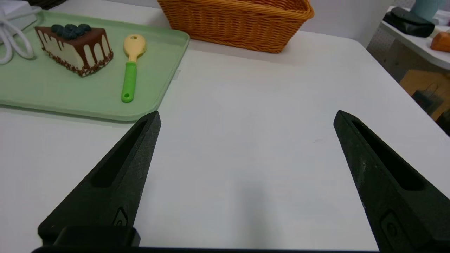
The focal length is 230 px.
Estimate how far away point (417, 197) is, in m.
0.069
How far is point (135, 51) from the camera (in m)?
0.351
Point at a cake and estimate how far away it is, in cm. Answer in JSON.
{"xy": [74, 44], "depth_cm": 27.8}
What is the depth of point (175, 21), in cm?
42.6
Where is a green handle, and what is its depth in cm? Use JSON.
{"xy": [128, 87], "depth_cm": 28.7}
